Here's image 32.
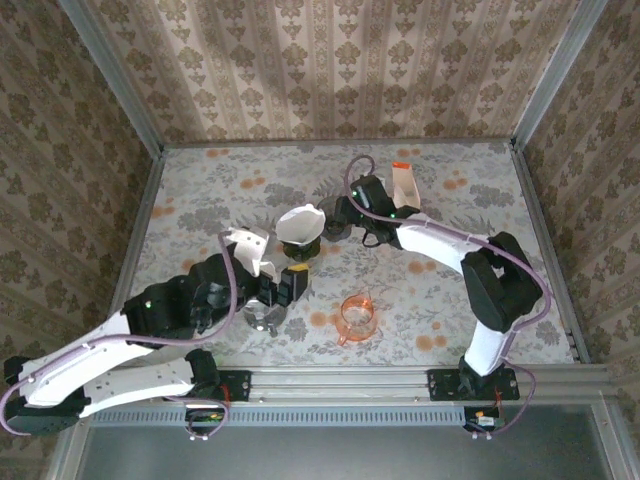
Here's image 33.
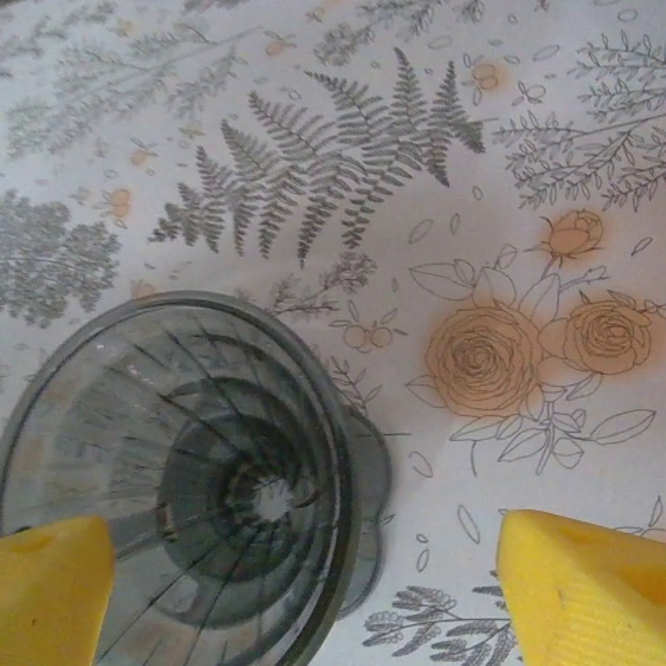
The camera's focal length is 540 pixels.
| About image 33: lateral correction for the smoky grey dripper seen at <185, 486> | left |
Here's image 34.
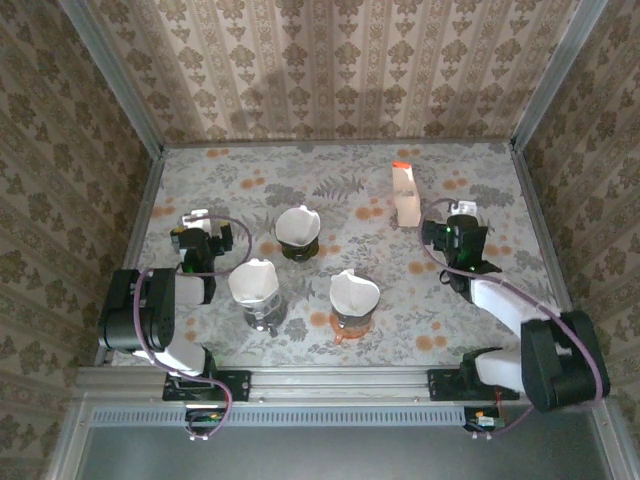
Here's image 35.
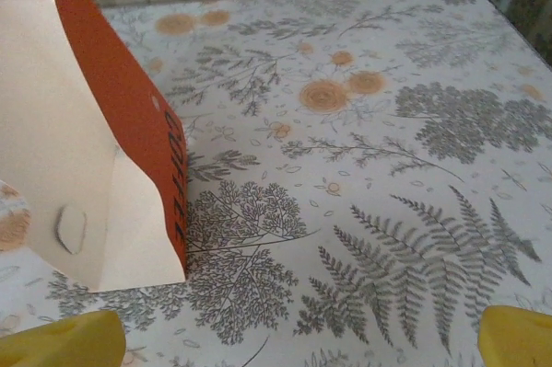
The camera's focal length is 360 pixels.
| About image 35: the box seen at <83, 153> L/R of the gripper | left |
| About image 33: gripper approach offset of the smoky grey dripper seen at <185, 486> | 7.8 cm |
